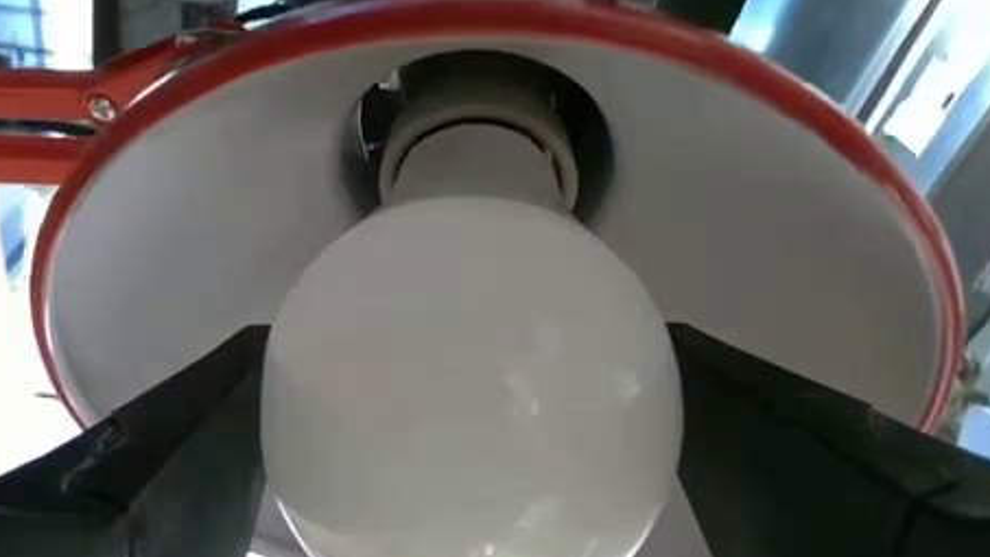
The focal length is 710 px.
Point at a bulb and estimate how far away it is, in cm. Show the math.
Position in the image: (470, 409)
Edge pixels: (263, 408), (680, 408)
Apparent span = 680 − 263 = 417 px
Physical span ≈ 5.3 cm
Depth = focal length × physical span ÷ apparent span = 710 × 5.3 ÷ 417 = 9.0 cm
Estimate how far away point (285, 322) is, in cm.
9.3
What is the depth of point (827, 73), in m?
2.15
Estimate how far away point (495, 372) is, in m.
0.08
